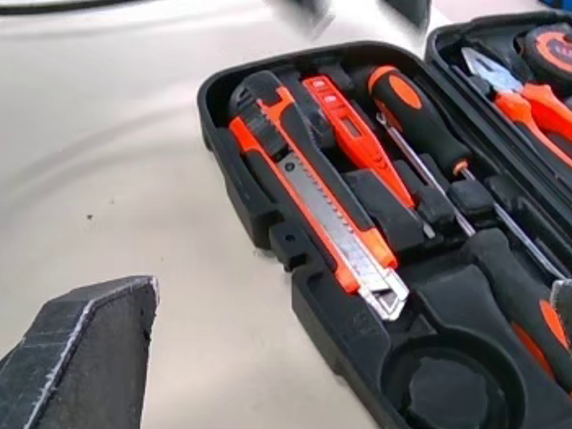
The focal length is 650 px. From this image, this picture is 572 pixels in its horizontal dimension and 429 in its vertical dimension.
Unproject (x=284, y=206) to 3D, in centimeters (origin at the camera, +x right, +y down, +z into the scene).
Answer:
(-0.1, -0.3, 29.9)

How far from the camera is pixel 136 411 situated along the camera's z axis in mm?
88

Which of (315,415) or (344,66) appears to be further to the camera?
(344,66)

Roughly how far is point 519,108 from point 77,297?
1.038ft

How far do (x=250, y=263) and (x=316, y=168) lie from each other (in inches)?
2.23

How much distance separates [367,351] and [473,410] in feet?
0.151

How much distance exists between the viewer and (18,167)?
0.329 metres

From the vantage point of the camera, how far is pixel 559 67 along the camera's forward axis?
39.0cm

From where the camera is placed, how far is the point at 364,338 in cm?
25.4

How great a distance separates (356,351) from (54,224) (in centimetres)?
15.4

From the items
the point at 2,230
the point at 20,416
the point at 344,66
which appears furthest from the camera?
the point at 344,66

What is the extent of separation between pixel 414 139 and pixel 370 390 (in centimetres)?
15.6

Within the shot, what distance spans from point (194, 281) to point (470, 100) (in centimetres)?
18.2

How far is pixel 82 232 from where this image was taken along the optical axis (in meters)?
0.303

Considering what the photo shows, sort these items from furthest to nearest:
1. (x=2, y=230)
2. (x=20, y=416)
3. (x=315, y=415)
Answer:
1. (x=2, y=230)
2. (x=315, y=415)
3. (x=20, y=416)

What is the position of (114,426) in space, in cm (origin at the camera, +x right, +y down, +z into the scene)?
(-2.1, 2.6, 7.7)

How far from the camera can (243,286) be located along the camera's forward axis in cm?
28.9

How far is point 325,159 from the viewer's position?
1.047 ft

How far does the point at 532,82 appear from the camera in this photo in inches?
15.12

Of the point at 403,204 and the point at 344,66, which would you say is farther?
the point at 344,66

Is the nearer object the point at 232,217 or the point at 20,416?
the point at 20,416

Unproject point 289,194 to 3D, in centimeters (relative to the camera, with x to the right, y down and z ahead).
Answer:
(0.2, -0.9, 30.4)

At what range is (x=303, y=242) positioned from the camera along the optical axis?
11.18 inches
